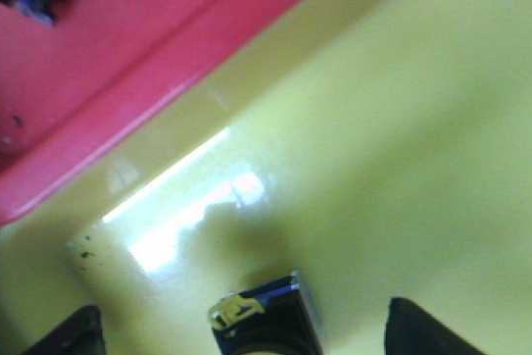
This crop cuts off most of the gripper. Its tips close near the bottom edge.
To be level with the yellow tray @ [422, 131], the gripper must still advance 2.8 inches.
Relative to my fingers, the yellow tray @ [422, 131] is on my right.
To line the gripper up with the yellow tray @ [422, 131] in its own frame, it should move 2.4 inches right and 1.4 inches up.
